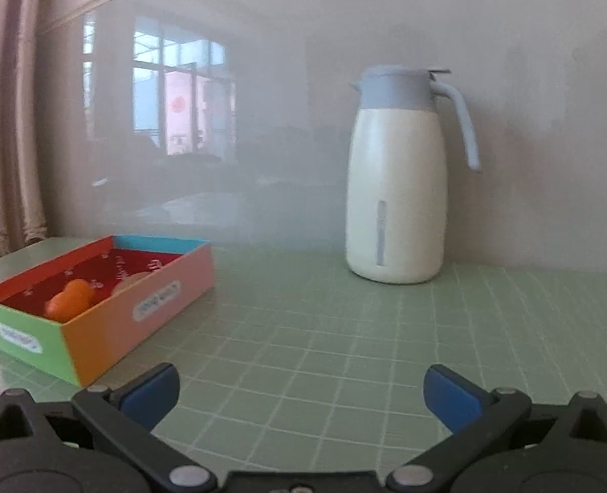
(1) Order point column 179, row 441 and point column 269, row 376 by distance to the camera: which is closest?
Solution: Point column 179, row 441
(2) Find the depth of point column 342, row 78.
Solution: Roughly 0.543m
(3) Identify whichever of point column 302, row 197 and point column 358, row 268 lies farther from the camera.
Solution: Point column 302, row 197
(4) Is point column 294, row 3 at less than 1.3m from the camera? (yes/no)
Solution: Yes
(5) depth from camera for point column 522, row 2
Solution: Roughly 0.422m
